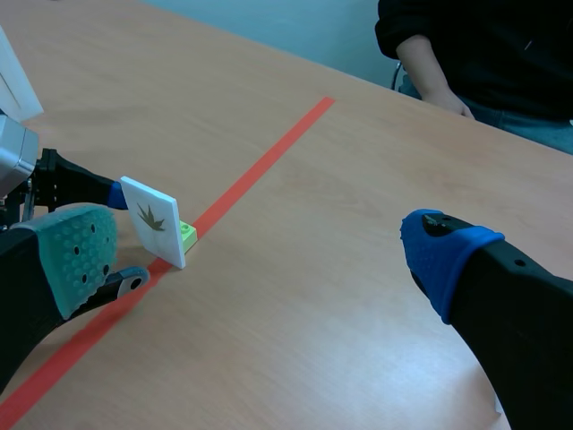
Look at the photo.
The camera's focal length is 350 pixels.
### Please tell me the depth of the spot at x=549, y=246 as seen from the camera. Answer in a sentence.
The camera sees the spot at x=549, y=246 at a depth of 40.9 cm.

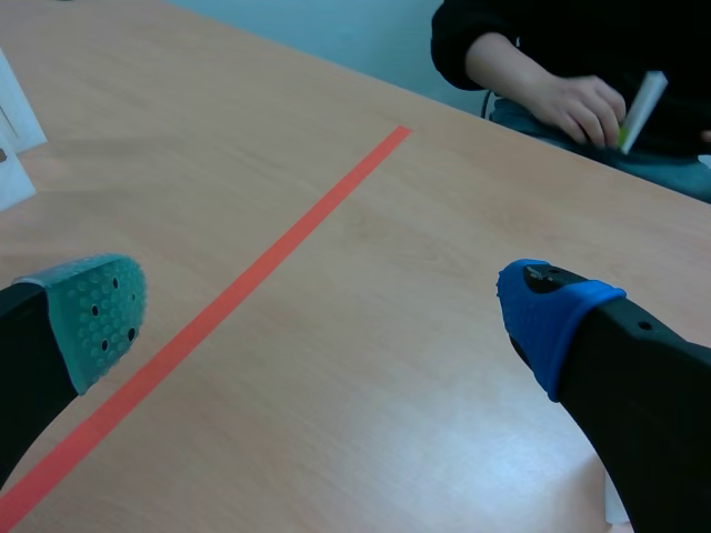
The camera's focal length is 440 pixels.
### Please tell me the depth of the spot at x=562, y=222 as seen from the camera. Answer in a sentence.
The camera sees the spot at x=562, y=222 at a depth of 48.2 cm.

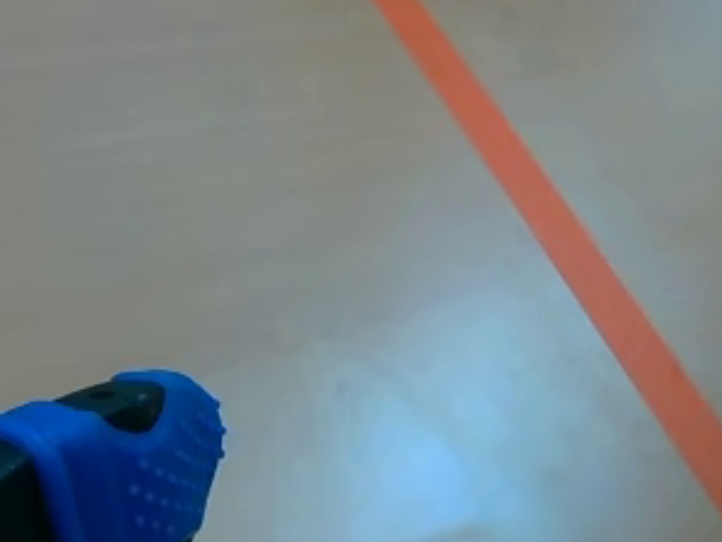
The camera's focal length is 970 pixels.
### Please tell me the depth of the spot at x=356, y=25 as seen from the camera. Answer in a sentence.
The camera sees the spot at x=356, y=25 at a depth of 42.1 cm.

